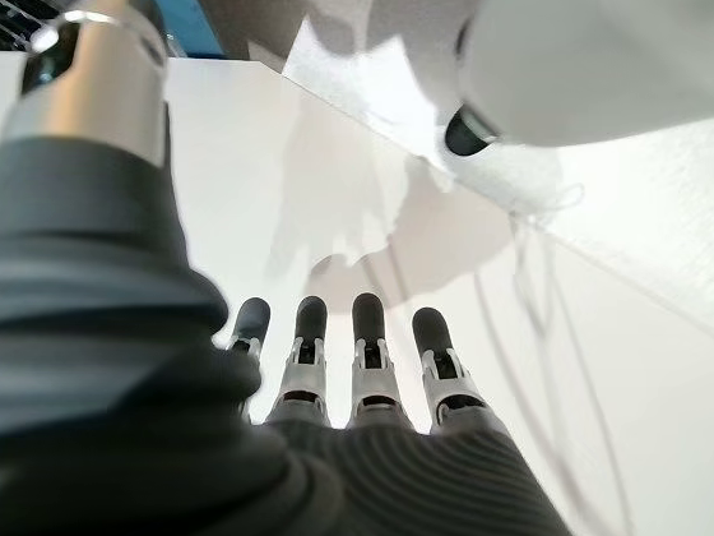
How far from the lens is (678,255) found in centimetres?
61.5

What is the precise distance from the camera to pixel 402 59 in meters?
0.580

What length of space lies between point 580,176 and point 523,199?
3.13 inches

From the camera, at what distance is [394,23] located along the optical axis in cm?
56.0

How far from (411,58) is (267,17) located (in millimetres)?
234

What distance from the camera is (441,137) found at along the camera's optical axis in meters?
0.620

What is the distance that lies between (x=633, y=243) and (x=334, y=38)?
532 millimetres

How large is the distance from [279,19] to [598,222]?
0.569 metres

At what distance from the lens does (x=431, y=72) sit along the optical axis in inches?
22.92

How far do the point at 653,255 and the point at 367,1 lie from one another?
54.6cm

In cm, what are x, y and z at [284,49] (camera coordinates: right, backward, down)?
(-11.5, -60.5, -34.8)

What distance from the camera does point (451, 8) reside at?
1.769 ft

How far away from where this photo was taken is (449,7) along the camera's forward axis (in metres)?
0.539

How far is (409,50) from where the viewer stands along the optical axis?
1.880ft

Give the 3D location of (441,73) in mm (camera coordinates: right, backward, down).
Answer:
(123, -580, -286)

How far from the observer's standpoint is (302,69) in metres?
0.612

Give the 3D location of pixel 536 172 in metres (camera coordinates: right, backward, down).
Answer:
(0.267, -0.624, -0.145)

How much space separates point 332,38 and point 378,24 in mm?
71
